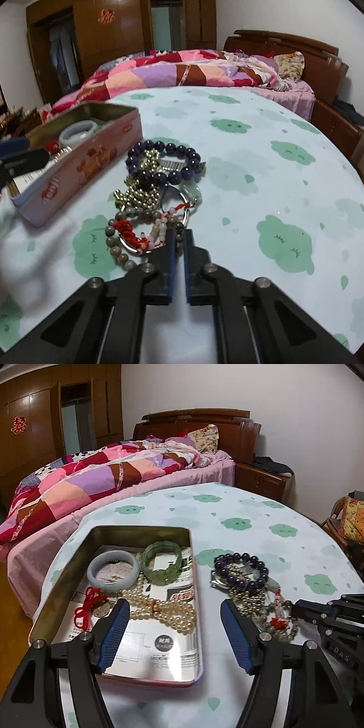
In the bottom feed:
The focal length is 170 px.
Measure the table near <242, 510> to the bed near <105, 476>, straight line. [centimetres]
~75.9 centimetres
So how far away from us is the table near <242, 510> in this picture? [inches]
15.0 inches.
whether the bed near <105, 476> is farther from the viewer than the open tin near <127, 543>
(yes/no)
yes
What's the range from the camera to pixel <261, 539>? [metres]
I'd say 0.300 metres.
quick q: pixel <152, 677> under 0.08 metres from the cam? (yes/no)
no
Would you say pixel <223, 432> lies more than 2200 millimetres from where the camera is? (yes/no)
no
